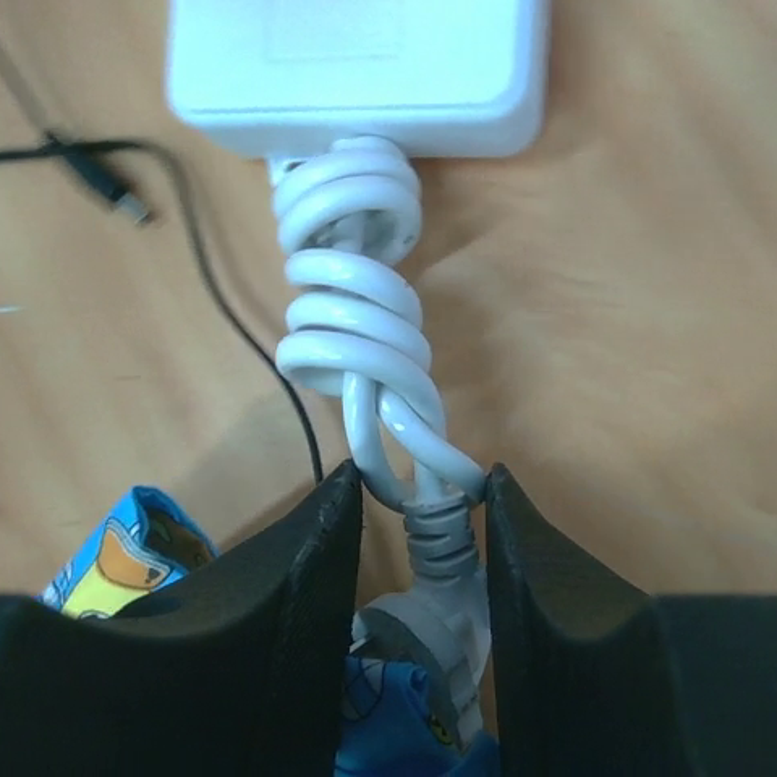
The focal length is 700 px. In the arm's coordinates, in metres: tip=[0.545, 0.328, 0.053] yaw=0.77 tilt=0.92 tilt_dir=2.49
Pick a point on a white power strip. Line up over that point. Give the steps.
White power strip: at (331, 88)
Going straight down, the gripper lands at: (423, 476)
Gap right in the picture ≈ -0.015 m
Gap up in the picture ≈ 0.077 m
Picture right, in the arm's axes = (cos(yaw), sin(yaw)) = (cos(0.77), sin(0.77)) = (0.718, 0.696)
Picture up, in the arm's axes = (-sin(yaw), cos(yaw)) = (-0.696, 0.718)
Move = gap right · picture right + gap up · picture up = -0.015 · (0.718, 0.696) + 0.077 · (-0.696, 0.718) = (-0.064, 0.045) m
New position = tip + move = (0.545, 0.328) + (-0.064, 0.045) = (0.481, 0.373) m
Length of the move = √((-0.064)² + 0.045²) = 0.078 m
Lined up to begin with (within 0.02 m)? 0.078 ≥ 0.02, so no
